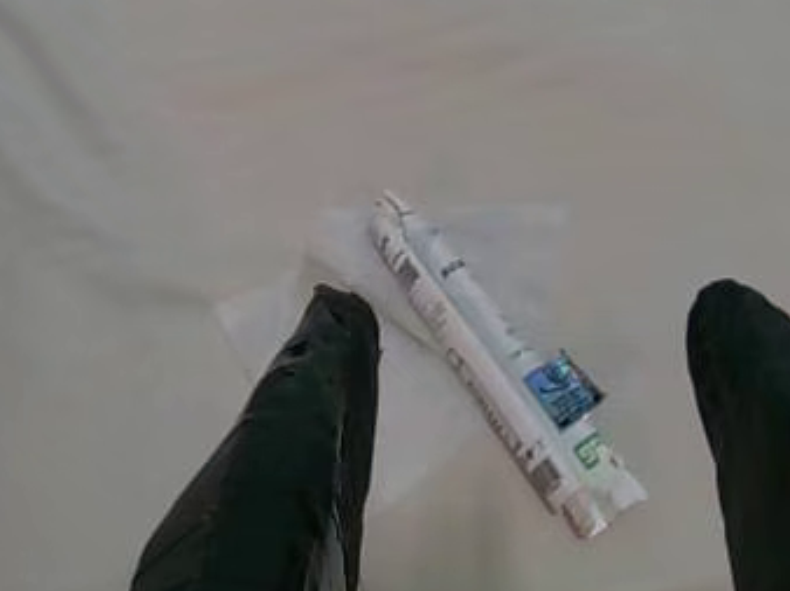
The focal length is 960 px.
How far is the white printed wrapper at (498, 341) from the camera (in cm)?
37.2
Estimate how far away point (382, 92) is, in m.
0.420
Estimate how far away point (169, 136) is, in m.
0.425
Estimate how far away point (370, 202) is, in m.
0.393
